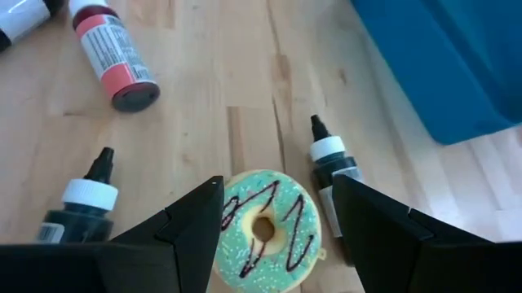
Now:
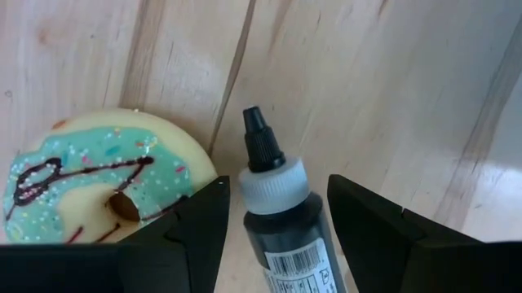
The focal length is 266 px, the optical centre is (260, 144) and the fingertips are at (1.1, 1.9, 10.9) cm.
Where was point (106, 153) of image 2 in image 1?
[257, 185]
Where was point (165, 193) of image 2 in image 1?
[291, 195]
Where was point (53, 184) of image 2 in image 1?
[237, 211]
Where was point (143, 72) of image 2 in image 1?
[240, 159]
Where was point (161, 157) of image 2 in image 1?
[282, 178]
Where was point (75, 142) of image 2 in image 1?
[242, 184]
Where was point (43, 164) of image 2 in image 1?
[230, 201]
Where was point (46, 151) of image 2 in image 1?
[229, 194]
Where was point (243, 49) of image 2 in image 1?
[281, 140]
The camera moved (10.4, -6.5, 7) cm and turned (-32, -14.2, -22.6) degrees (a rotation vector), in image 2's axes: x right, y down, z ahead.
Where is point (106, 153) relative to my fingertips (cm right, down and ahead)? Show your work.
Match in image 1: (257, 185)
Lens distortion: small
Without the rotation = (257, 185) rotated by (32, 14.2, 22.6) degrees = (341, 42)
Parallax in x = 341 - 106 = 235 px
Pixels from centre = 341 - 260 = 81 px
Depth = (focal length · move right - pixels from centre · move ahead) / parallax = (266 · 10.4 - 81 · 7) / 235 = (2766.4 - 567) / 235 = 2199.4 / 235 = 9.4 cm
Right of the camera = (x - centre x) · depth / focal length = (106 - 260) · 9.4 / 266 = -5.4 cm
Down from the camera = (y - centre y) · depth / focal length = (153 - 144) · 9.4 / 266 = 0.3 cm
From the fingertips = (right, down, depth) - fingertips = (-5.4, 0.3, 9.4) - (1.1, 1.9, 10.9) = (-6.5, -1.6, -1.5) cm
Between the fingers? no
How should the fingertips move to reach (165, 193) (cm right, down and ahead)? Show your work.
Match in image 1: (291, 195)
Lens distortion: small
Without the rotation = (291, 195) rotated by (32, 14.2, 22.6) degrees = (371, 67)
Parallax in x = 371 - 165 = 206 px
Pixels from centre = 371 - 260 = 111 px
Depth = (focal length · move right - pixels from centre · move ahead) / parallax = (266 · 10.4 - 111 · 7) / 206 = (2766.4 - 777) / 206 = 1989.4 / 206 = 9.7 cm
Right of the camera = (x - centre x) · depth / focal length = (165 - 260) · 9.7 / 266 = -3.5 cm
Down from the camera = (y - centre y) · depth / focal length = (193 - 144) · 9.7 / 266 = 1.8 cm
From the fingertips = (right, down, depth) - fingertips = (-3.5, 1.8, 9.7) - (1.1, 1.9, 10.9) = (-4.6, -0.1, -1.2) cm
Between the fingers? maybe
